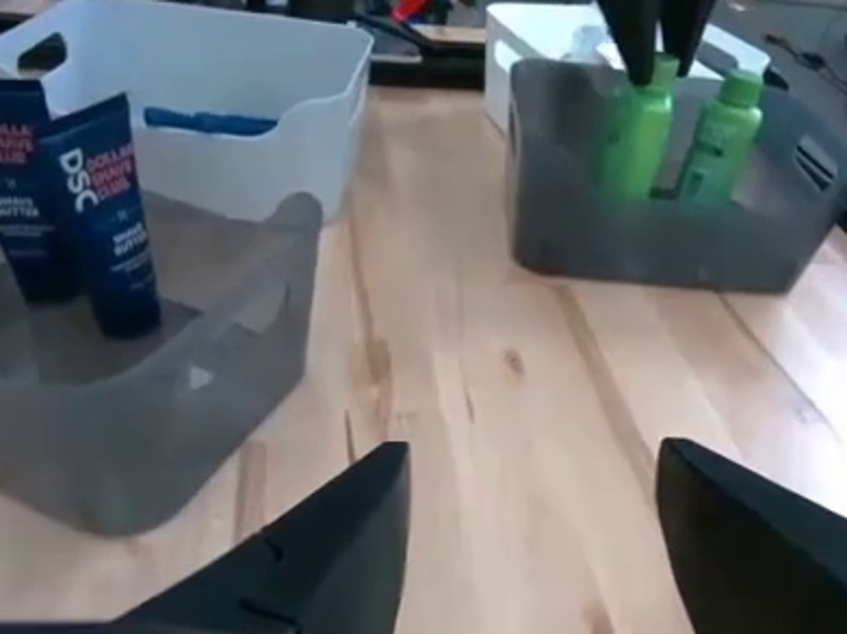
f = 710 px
Relative to the gripper, where exactly is the green bottle @ column 728, row 124: left/right, above/below, ahead/behind? Tell me briefly. Answer: 14.0 centimetres right, 3.8 centimetres up and 35.7 centimetres forward in the gripper frame.
Which way is the grey tray @ column 737, row 245 from the gripper, left or right? Tell me briefly. Answer: Right!
After a 20 centimetres push forward along its pointing axis, is the end effector still shy of the grey tray @ column 737, row 245? Answer: Yes
